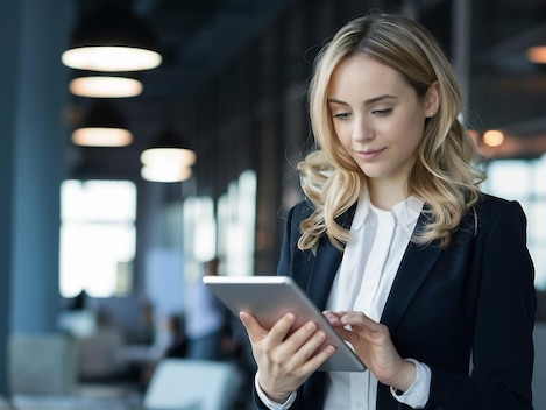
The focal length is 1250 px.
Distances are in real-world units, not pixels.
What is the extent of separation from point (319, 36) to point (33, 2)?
2.72 m

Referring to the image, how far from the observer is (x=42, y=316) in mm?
9451

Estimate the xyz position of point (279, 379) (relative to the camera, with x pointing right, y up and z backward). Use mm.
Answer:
(9, -227, -1631)

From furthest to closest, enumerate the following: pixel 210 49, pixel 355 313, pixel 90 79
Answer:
pixel 210 49
pixel 90 79
pixel 355 313

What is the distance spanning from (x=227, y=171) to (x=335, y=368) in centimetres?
1530

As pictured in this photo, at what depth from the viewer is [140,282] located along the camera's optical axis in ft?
102

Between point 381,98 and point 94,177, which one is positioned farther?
point 94,177

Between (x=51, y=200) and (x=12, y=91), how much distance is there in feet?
14.4

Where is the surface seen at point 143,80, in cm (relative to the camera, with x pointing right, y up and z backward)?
(-211, 203, -2045)

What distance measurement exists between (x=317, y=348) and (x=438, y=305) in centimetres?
19

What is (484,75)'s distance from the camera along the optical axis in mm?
7513

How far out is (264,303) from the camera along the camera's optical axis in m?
1.56

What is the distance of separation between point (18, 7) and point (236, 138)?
427 inches

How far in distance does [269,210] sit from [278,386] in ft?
38.4

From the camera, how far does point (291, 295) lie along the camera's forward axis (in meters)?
1.51

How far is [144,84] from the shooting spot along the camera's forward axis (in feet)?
70.0

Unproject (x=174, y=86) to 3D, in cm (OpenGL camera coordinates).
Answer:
(-169, 202, -2138)

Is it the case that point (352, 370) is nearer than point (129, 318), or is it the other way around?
point (352, 370)

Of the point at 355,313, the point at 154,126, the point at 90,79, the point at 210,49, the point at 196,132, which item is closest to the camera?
the point at 355,313

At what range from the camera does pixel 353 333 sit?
1.64m

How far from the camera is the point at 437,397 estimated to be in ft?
5.31

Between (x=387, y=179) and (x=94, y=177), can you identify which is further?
(x=94, y=177)

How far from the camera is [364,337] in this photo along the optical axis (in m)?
1.58
